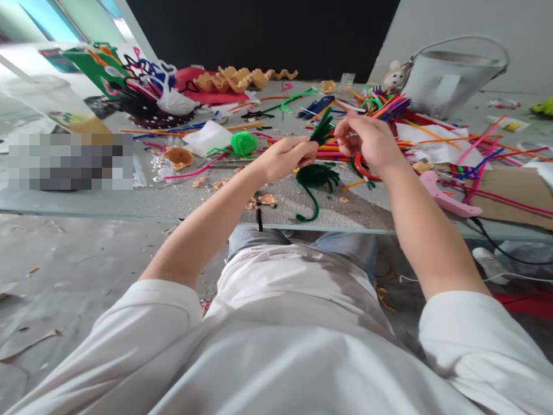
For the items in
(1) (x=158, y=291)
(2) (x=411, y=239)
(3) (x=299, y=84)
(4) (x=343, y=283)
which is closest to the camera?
(1) (x=158, y=291)

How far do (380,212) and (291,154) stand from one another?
0.685 ft

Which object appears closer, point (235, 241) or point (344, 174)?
point (344, 174)

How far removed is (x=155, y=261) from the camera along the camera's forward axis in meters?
0.253

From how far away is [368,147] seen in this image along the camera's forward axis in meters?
0.236

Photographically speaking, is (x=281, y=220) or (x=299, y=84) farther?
(x=299, y=84)

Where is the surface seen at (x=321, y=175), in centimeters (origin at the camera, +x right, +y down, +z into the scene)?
(7.8, -7.4, 31.0)

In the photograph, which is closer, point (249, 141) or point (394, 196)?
point (394, 196)

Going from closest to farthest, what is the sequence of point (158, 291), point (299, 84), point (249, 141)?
1. point (158, 291)
2. point (249, 141)
3. point (299, 84)

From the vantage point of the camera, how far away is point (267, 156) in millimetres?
252

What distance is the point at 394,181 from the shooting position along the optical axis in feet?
0.808

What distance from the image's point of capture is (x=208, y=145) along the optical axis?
0.432 meters

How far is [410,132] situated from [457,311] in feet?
1.681

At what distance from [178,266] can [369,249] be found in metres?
0.505

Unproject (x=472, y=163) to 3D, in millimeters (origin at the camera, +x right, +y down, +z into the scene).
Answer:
(446, -133, 379)

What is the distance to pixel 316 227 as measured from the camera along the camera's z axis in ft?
0.975

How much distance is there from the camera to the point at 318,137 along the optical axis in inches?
10.14

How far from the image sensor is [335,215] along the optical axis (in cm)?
30.9

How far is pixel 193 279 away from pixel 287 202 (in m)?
0.210

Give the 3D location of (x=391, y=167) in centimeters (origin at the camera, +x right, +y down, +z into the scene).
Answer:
(15.9, -7.3, 23.9)

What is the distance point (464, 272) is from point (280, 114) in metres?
0.633

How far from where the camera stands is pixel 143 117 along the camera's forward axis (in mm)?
526

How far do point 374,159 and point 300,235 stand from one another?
991 mm
